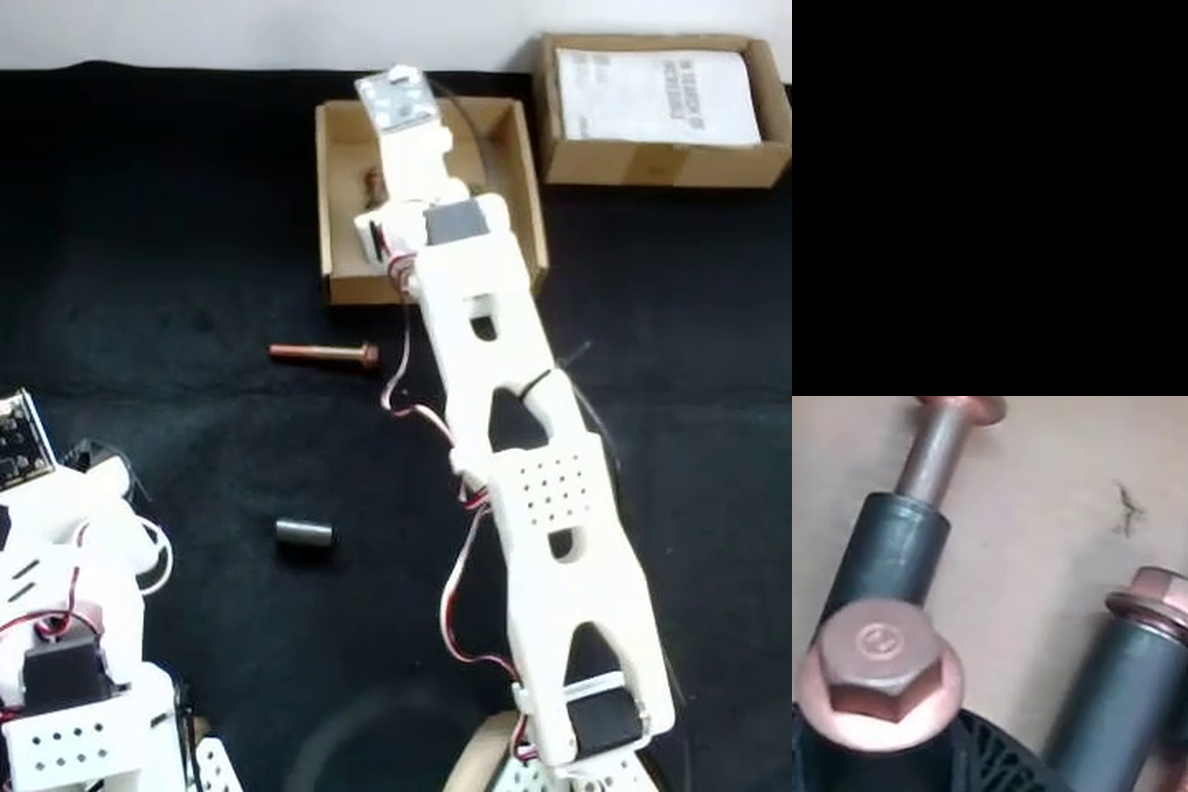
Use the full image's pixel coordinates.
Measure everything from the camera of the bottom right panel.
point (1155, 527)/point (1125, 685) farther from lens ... point (1155, 527)
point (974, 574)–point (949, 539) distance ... 0.9 cm
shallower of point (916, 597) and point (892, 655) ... point (892, 655)
